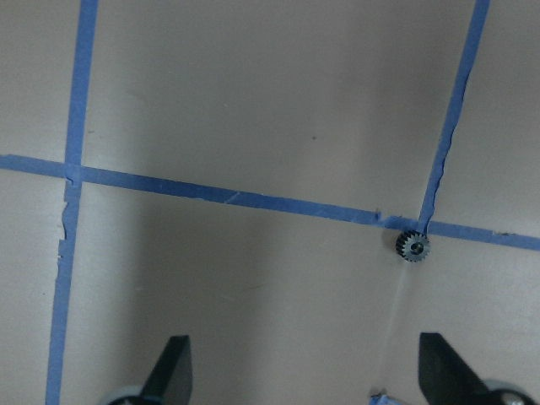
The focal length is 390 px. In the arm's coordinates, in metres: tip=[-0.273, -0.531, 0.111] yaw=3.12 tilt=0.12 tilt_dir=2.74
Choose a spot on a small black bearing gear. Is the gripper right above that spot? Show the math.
Small black bearing gear: pixel (411, 244)
Going straight down, the gripper lands at: (272, 259)
Offset right in the picture ≈ 0.099 m
Offset up in the picture ≈ 0.008 m
Picture right, in the arm's axes = (cos(yaw), sin(yaw)) = (cos(3.12), sin(3.12)) = (-1.000, 0.022)
Picture up, in the arm's axes = (-sin(yaw), cos(yaw)) = (-0.022, -1.000)
Move = offset right × picture right + offset up × picture up = 0.099 × (-1.000, 0.022) + 0.008 × (-0.022, -1.000) = (-0.099, -0.006) m
Target = tip + move = (-0.273, -0.531) + (-0.099, -0.006) = (-0.372, -0.537) m
Distance to move = √((-0.099)² + (-0.006)²) = 0.099 m
Lined up (within 0.02 m)? 0.099 ≥ 0.02, so no
